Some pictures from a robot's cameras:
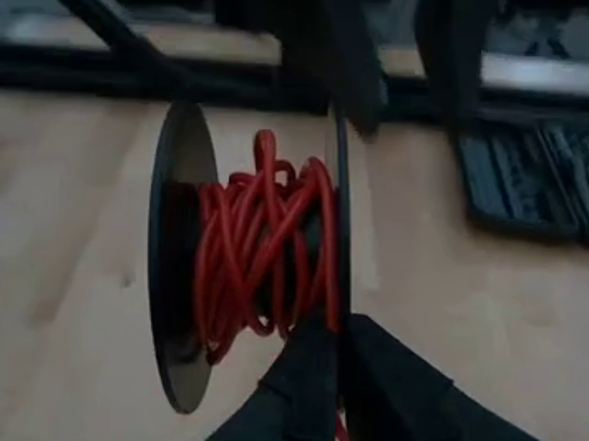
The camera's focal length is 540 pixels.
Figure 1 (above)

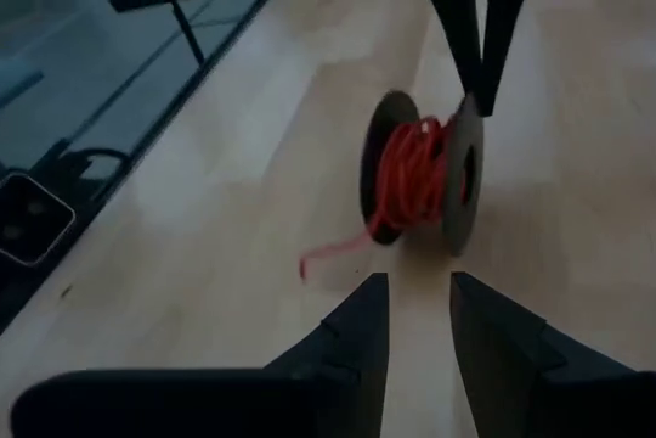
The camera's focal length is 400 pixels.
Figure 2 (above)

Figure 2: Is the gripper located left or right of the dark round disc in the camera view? Left.
